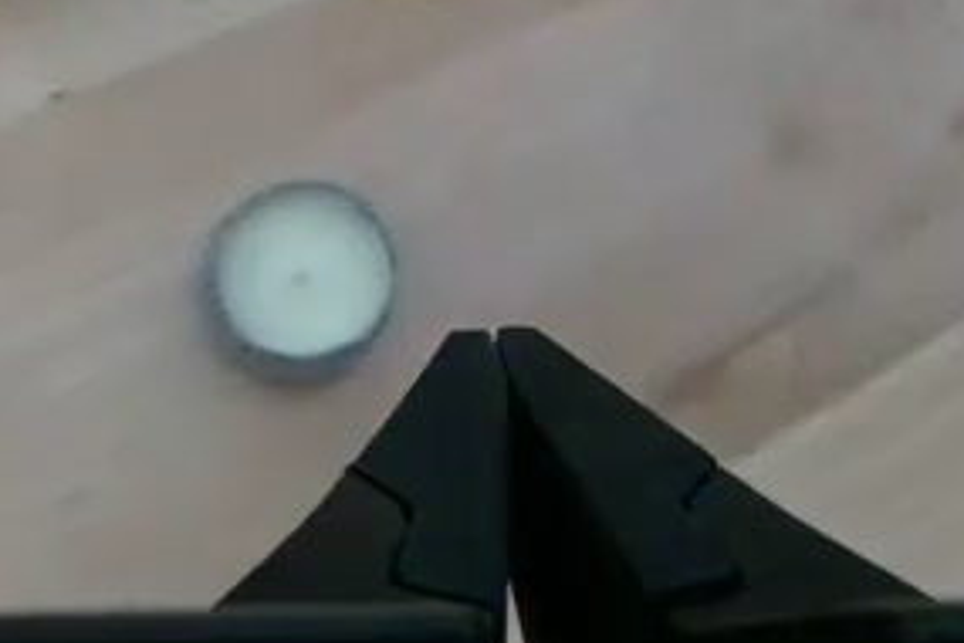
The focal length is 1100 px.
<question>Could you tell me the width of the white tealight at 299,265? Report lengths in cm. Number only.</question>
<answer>5.8</answer>
